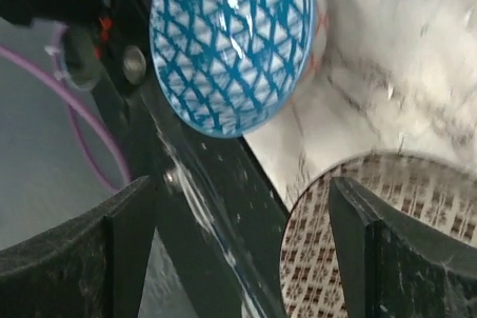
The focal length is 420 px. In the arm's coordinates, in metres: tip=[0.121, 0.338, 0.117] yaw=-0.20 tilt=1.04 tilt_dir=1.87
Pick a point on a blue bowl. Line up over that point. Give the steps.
Blue bowl: at (233, 14)
Where the gripper would land: (309, 171)
Error right in the picture ≈ -0.083 m
Error up in the picture ≈ 0.091 m
Picture right, in the arm's axes = (cos(yaw), sin(yaw)) = (cos(-0.20), sin(-0.20)) = (0.980, -0.199)
Picture up, in the arm's axes = (-sin(yaw), cos(yaw)) = (0.199, 0.980)
Move = error right * picture right + error up * picture up = -0.083 * (0.980, -0.199) + 0.091 * (0.199, 0.980) = (-0.063, 0.106) m
New position = tip + move = (0.121, 0.338) + (-0.063, 0.106) = (0.058, 0.444) m
Length of the move = sqrt((-0.063)^2 + 0.106^2) = 0.123 m
Lined up to begin with (within 0.02 m)? 0.123 >= 0.02, so no
